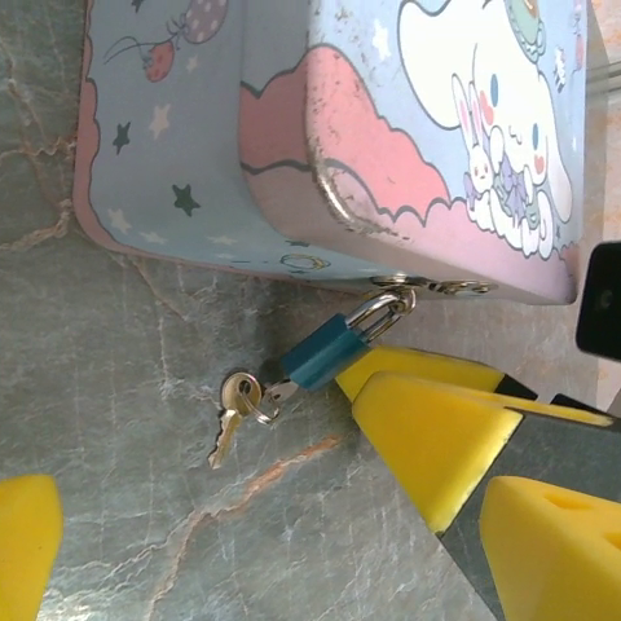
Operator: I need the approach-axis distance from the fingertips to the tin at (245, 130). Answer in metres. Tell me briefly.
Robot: The tin at (245, 130): 0.014 m.
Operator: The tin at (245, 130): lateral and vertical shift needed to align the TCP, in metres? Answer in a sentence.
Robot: Move 0.004 m to the left and 0.063 m up.
